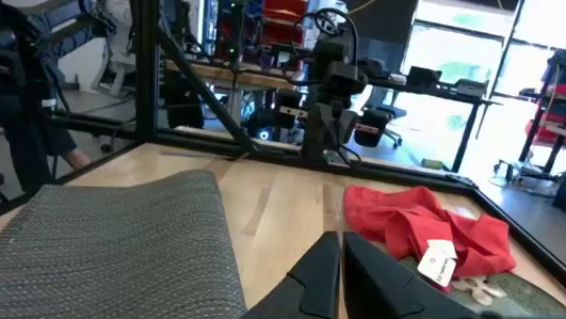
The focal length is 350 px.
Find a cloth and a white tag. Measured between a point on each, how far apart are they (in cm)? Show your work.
Cloth: at (403, 219), depth: about 46.8 cm
White tag: at (438, 262), depth: about 40.6 cm
Difference in the image plane: about 5.3 cm
Depth difference = 46.8 - 40.6 = 6.2 cm
Total distance = sqrt(difference in the image plane^2 + depth difference^2) = sqrt(5.3^2 + 6.2^2) = 8.2 cm
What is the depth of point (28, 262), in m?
0.336
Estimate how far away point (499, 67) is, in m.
3.971
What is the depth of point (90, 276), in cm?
33.4
